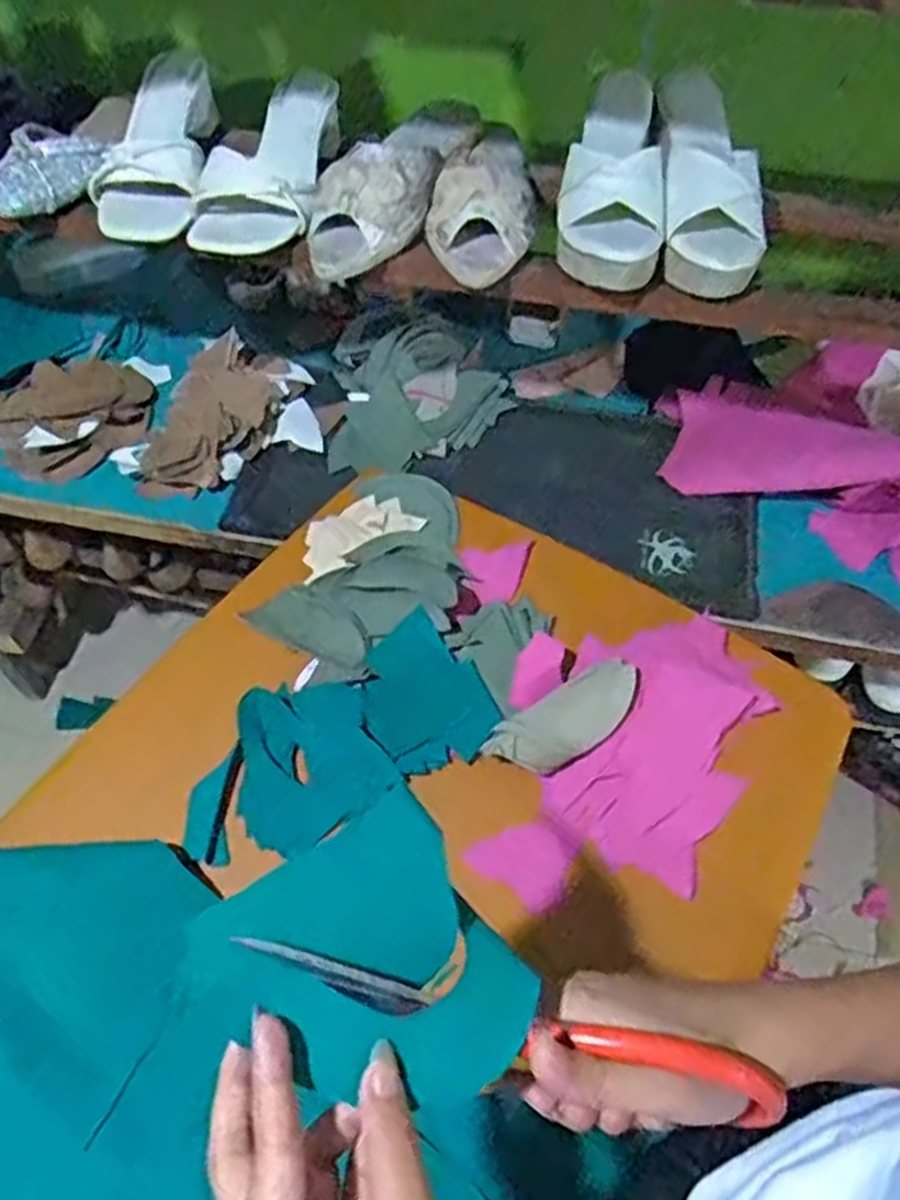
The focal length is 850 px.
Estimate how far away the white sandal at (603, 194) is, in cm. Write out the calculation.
Edge pixels: (611, 72), (609, 292)
True size ≈ 18.3 cm
Size in pixels = sqrt((611 - 609)^2 + (292 - 72)^2) = 220 px
Depth = focal length * true size / size in pixels = 850 * 18.3 / 220 = 70.7 cm
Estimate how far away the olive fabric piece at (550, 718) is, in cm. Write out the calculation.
Edge pixels: (486, 757), (632, 665)
True size ≈ 12.4 cm
Size in pixels = sqrt((632 - 486)^2 + (757 - 665)^2) = 173 px
Depth = focal length * true size / size in pixels = 850 * 12.4 / 173 = 60.9 cm
